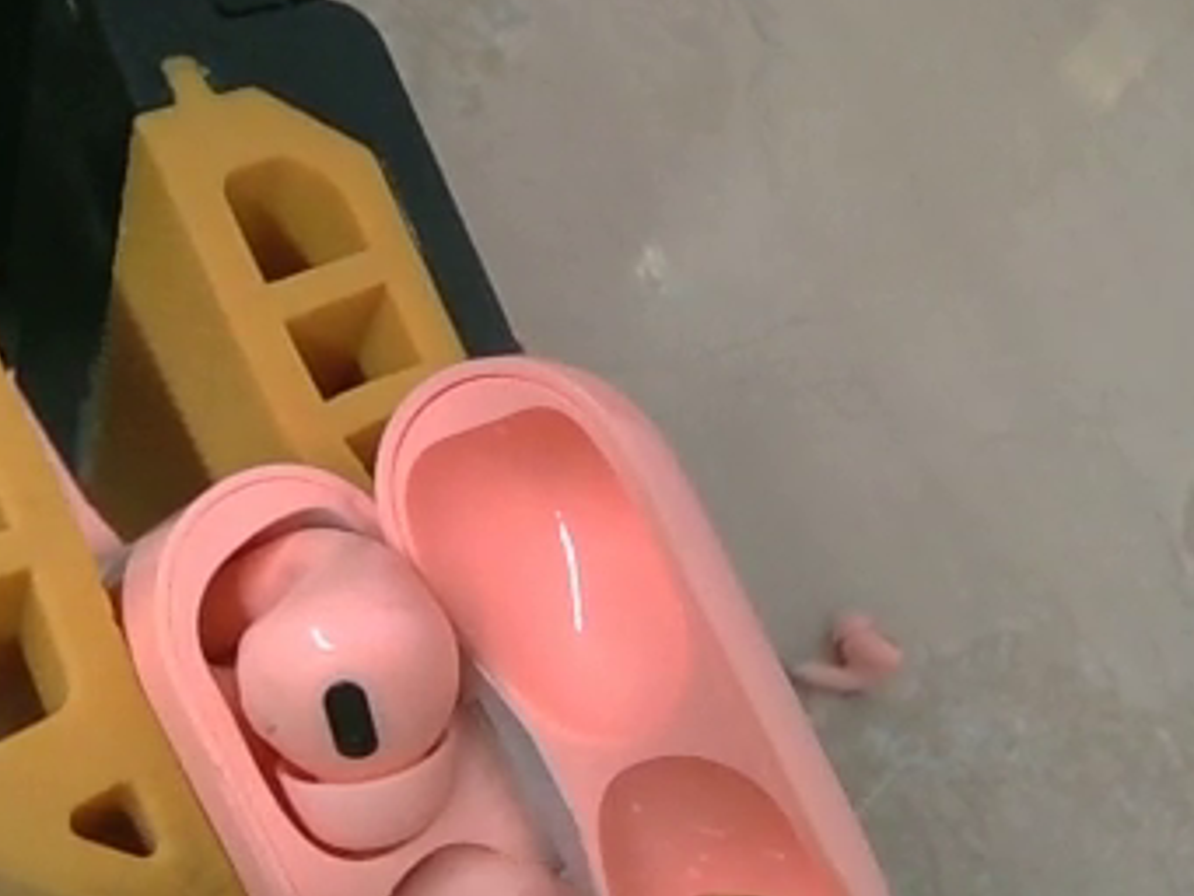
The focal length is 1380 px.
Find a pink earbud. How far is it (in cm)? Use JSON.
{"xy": [337, 635], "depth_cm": 9.2}
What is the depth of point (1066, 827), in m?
0.408
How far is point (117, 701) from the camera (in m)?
0.098
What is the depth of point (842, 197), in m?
0.503
